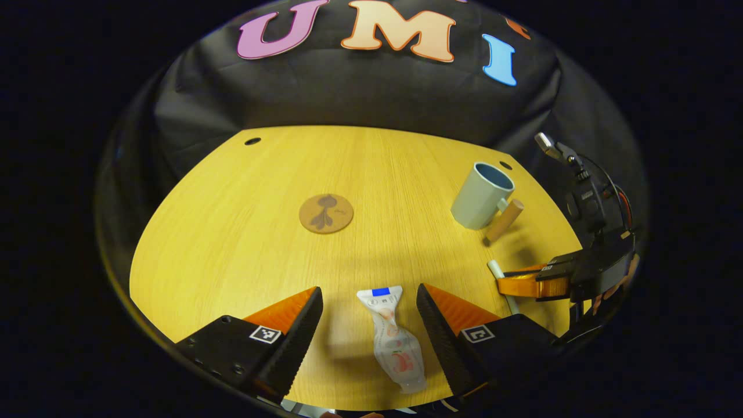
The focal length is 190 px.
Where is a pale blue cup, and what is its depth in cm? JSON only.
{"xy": [482, 195], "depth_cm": 23.8}
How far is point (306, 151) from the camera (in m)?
0.418
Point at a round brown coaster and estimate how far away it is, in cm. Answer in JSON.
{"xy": [325, 213], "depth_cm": 27.6}
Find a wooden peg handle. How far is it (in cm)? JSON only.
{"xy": [504, 220], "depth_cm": 20.2}
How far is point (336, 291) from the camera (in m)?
0.193
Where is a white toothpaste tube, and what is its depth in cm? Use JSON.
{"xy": [392, 342], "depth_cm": 13.7}
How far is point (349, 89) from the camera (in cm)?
44.6
